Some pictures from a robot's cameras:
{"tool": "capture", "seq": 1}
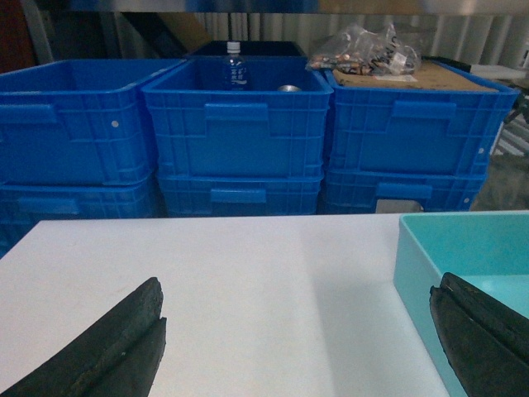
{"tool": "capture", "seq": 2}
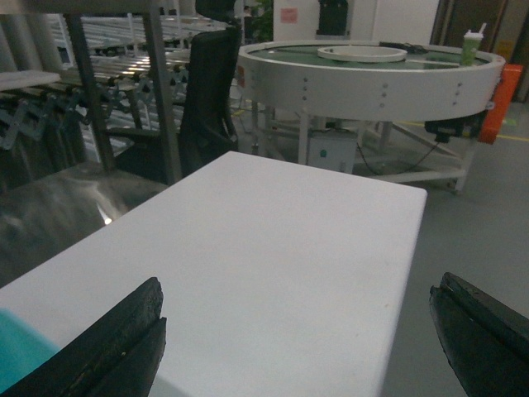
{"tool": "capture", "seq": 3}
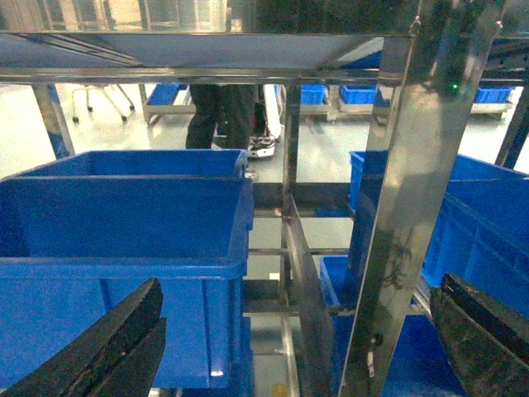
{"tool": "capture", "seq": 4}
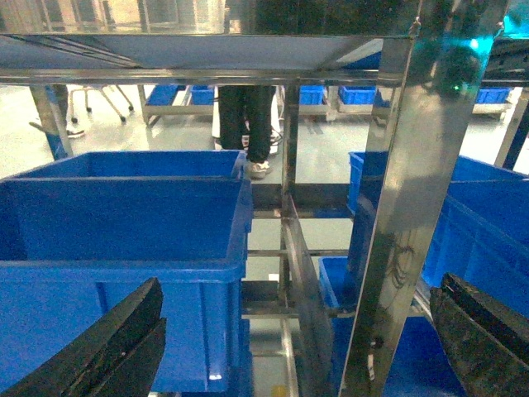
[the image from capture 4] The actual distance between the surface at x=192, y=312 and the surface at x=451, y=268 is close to 39.1 centimetres.
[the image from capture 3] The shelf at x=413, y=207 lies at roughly 19.9 centimetres from the camera.
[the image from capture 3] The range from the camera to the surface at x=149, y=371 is 9.2 centimetres.
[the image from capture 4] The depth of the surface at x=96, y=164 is 96.8 centimetres.
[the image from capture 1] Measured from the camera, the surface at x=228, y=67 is 83.0 centimetres away.
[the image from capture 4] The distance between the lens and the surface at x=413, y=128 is 17.1 centimetres.
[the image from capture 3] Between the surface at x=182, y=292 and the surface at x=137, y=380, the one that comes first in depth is the surface at x=137, y=380.
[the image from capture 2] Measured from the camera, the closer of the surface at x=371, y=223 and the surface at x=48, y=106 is the surface at x=371, y=223.
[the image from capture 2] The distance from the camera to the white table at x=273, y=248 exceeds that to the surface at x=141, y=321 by 44.8 centimetres.
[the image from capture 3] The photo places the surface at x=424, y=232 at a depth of 20.8 centimetres.
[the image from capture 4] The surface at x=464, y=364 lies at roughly 8.9 centimetres from the camera.
